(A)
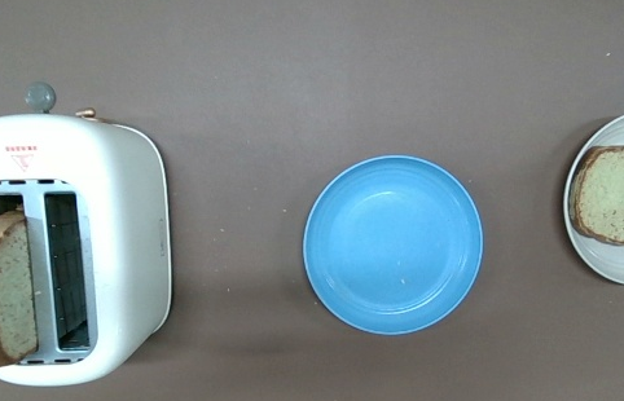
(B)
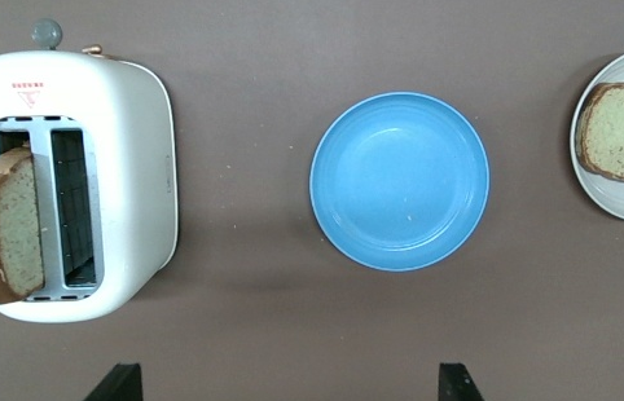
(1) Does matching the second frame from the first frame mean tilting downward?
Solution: yes
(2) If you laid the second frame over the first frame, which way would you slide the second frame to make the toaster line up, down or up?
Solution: down
